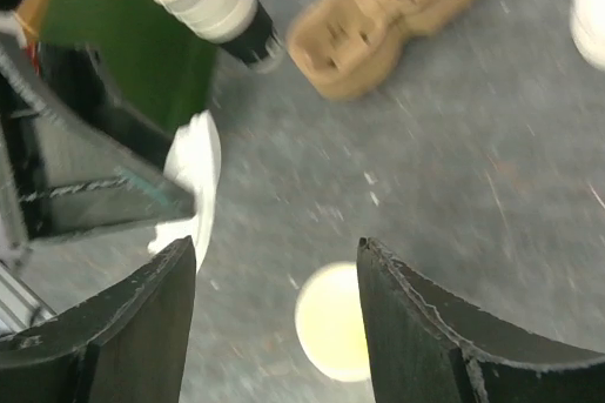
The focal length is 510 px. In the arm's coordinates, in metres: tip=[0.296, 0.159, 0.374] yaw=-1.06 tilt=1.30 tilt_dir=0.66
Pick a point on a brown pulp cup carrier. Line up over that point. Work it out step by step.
Brown pulp cup carrier: at (381, 13)
Going straight down, the gripper lands at: (474, 342)
Offset right in the picture ≈ -0.036 m
Offset up in the picture ≈ 0.317 m
Picture right, in the arm's axes = (cos(yaw), sin(yaw)) = (cos(-1.06), sin(-1.06)) = (0.489, -0.872)
Picture up, in the arm's axes = (-sin(yaw), cos(yaw)) = (0.872, 0.489)
Move = offset right × picture right + offset up × picture up = -0.036 × (0.489, -0.872) + 0.317 × (0.872, 0.489) = (0.259, 0.186) m
Target = tip + move = (0.296, 0.159) + (0.259, 0.186) = (0.555, 0.345) m
Length of the move = √(0.259² + 0.186²) = 0.319 m
Lined up before moving (within 0.02 m)? 0.319 ≥ 0.02, so no
